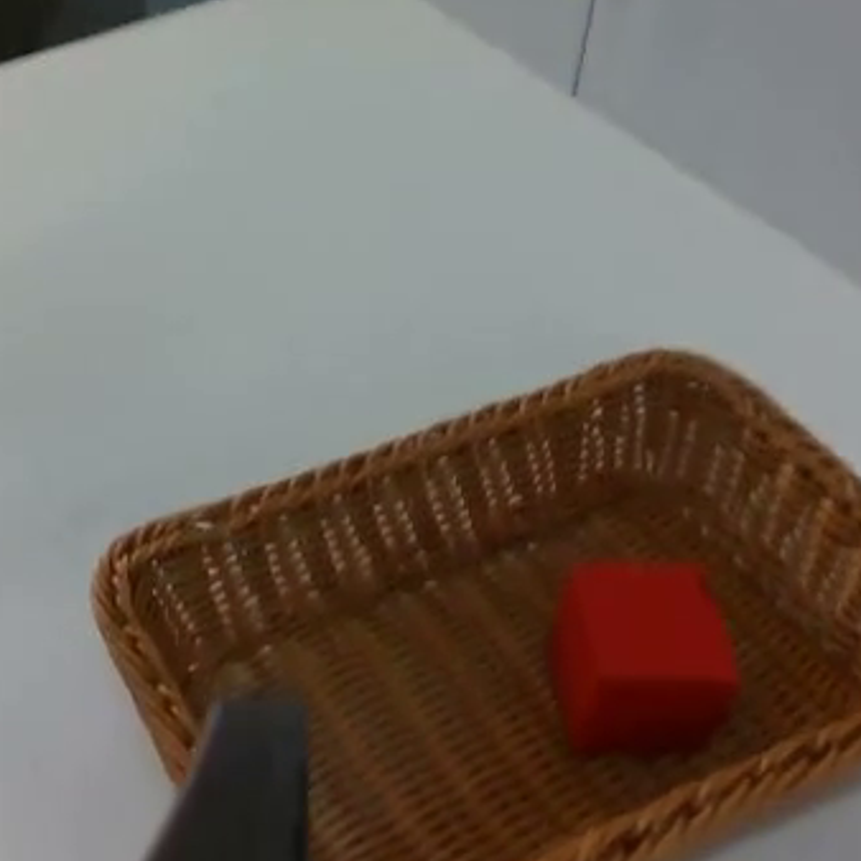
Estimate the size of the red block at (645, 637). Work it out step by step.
True size ≈ 6.8 cm
Endpoints: (645, 564), (645, 752)
Apparent size = 752 − 564 = 188 px
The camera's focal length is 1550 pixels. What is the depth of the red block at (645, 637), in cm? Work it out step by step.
Depth = focal length × true size ÷ apparent size = 1550 × 6.8 ÷ 188 = 56.1 cm
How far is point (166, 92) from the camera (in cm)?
92.8
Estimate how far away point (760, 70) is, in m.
0.809
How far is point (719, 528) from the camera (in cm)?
65.4
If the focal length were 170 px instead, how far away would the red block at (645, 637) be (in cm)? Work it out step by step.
Depth = focal length × true size ÷ apparent size = 170 × 6.8 ÷ 188 = 6.1 cm
